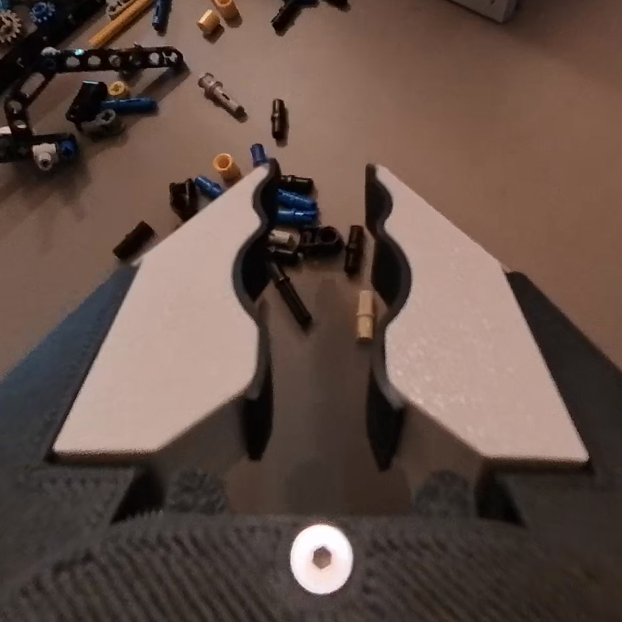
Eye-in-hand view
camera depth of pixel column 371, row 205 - 12 centimetres
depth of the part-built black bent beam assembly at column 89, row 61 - 19 centimetres
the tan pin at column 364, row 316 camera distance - 16 centimetres
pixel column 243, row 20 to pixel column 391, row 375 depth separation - 13 centimetres
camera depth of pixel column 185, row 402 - 7 centimetres
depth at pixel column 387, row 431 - 8 centimetres
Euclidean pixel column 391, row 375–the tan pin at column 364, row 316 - 8 centimetres
